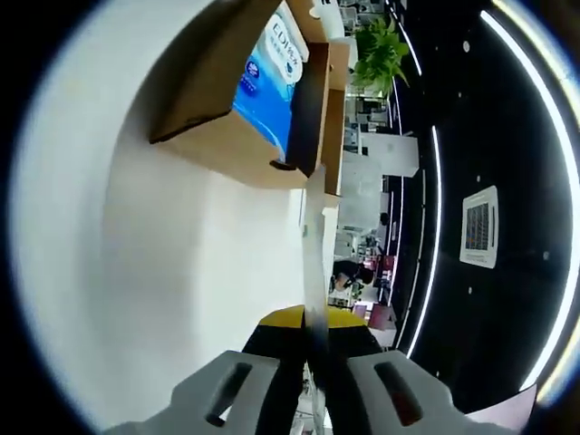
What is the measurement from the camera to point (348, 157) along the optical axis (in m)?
1.15

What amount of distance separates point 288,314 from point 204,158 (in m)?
0.14

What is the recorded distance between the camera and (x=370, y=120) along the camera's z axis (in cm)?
507.7

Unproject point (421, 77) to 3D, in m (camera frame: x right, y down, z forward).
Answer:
(3.160, -3.869, 3.266)

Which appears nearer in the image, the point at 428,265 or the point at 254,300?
the point at 254,300

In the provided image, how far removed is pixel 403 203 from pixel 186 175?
5739mm

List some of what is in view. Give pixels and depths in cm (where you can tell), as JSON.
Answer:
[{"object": "thin lid panel", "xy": [314, 240]}, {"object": "shoe box", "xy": [226, 136], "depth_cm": 10.2}, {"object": "table", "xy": [154, 290], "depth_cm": 12.2}, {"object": "wipes pack", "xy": [272, 77], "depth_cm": 15.6}, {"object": "potted plant", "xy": [380, 59]}]

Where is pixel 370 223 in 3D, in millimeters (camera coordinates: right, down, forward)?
(406, 12, 1127)

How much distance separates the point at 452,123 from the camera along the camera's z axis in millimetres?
2490

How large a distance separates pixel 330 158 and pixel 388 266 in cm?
337.3

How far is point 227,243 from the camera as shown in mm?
223

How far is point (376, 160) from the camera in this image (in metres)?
1.15

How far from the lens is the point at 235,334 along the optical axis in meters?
0.24

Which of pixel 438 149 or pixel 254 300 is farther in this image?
pixel 438 149

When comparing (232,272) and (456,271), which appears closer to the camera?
(232,272)

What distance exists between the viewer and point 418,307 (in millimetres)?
3694

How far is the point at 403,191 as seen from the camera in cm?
500.2

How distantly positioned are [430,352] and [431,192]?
360.4cm
